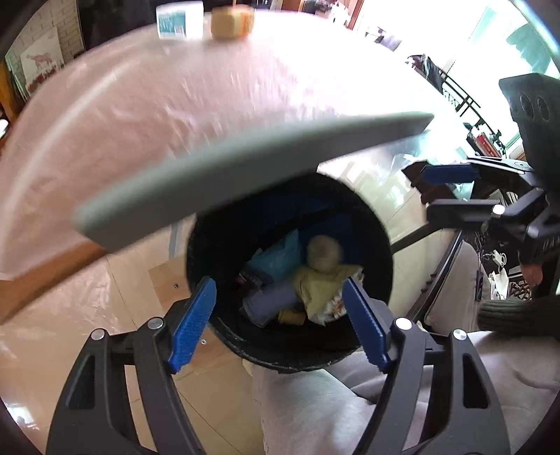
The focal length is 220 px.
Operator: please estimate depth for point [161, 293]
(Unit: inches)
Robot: around 15.7 in
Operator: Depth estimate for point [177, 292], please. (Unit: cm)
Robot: around 40.4 cm
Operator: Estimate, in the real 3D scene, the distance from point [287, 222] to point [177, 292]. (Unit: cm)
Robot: around 27.5 cm
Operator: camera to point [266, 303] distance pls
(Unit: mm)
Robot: around 313 mm
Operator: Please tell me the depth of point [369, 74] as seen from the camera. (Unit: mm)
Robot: around 199 mm
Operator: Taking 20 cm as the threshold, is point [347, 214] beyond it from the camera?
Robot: yes
